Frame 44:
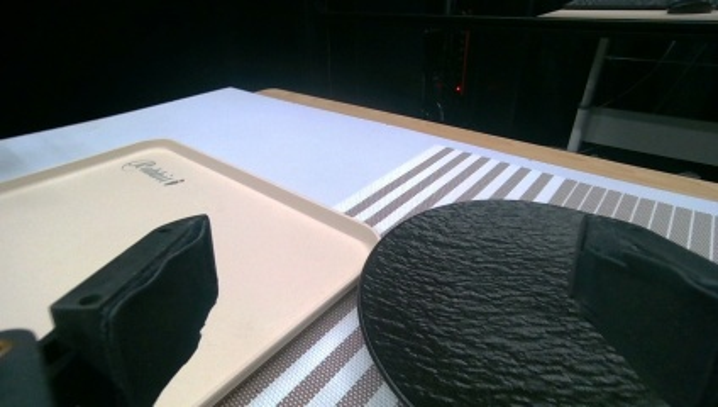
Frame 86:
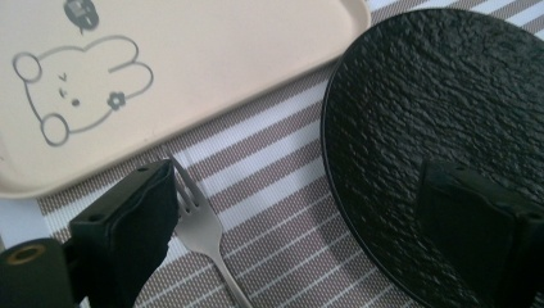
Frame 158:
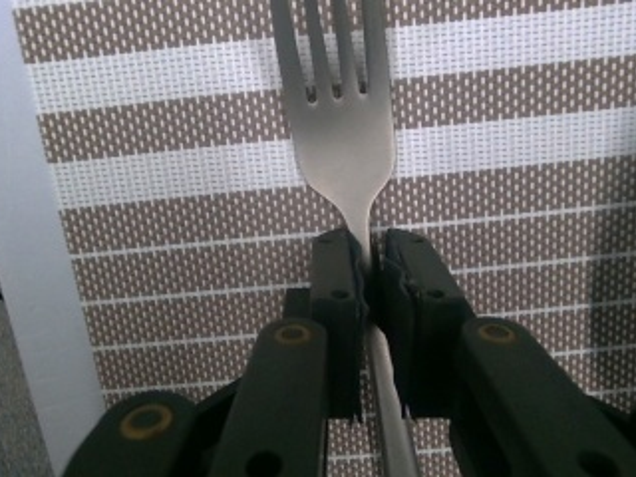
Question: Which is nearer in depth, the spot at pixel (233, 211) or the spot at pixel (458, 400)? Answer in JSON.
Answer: {"answer": "spot at pixel (458, 400)"}

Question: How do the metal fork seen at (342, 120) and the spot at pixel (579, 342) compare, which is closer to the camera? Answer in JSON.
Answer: {"answer": "metal fork seen at (342, 120)"}

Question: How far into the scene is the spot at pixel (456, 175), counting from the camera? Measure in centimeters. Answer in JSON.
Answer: {"answer_cm": 10.3}

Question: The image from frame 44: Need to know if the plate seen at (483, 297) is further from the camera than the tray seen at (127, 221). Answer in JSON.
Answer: {"answer": false}

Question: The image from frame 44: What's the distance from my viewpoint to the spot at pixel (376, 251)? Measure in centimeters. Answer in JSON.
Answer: {"answer_cm": 24.5}

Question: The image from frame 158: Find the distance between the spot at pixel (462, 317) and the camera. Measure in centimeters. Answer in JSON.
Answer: {"answer_cm": 7.0}

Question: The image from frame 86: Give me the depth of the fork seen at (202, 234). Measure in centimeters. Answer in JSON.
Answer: {"answer_cm": 15.8}

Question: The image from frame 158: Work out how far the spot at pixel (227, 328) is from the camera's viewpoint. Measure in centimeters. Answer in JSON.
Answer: {"answer_cm": 11.4}

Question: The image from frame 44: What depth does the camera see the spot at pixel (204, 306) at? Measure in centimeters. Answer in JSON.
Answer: {"answer_cm": 8.2}

